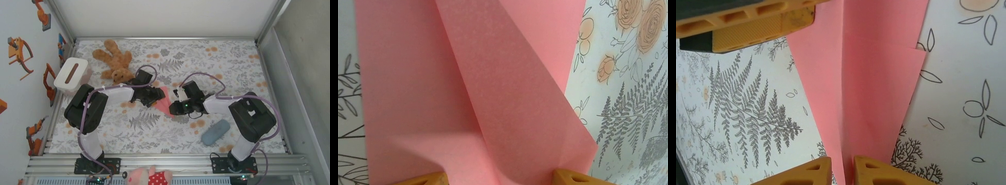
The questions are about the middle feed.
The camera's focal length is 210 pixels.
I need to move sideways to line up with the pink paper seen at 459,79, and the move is 1.5 cm left.
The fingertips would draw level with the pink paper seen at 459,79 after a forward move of 0.6 cm.
